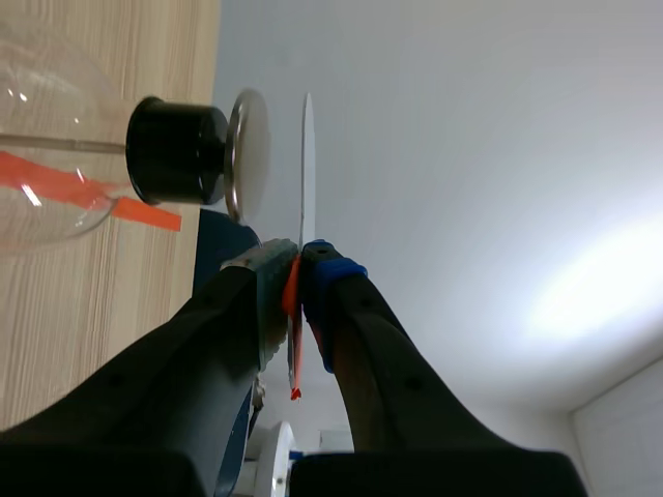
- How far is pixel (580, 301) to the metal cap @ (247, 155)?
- My estimate is 1.78 metres.
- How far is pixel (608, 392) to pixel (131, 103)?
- My estimate is 2.59 metres.
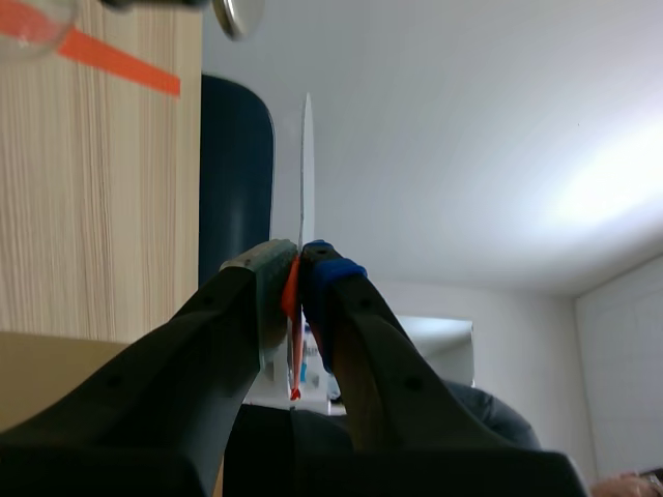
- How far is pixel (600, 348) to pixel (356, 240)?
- My estimate is 1.50 metres.
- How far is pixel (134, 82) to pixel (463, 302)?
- My estimate is 2.45 metres.
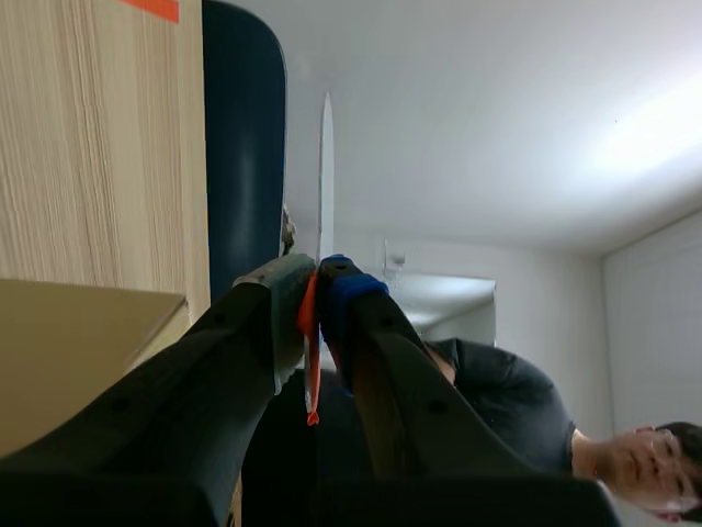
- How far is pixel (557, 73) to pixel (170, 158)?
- My estimate is 1.23 metres.
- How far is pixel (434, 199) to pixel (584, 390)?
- My estimate is 1.38 metres.
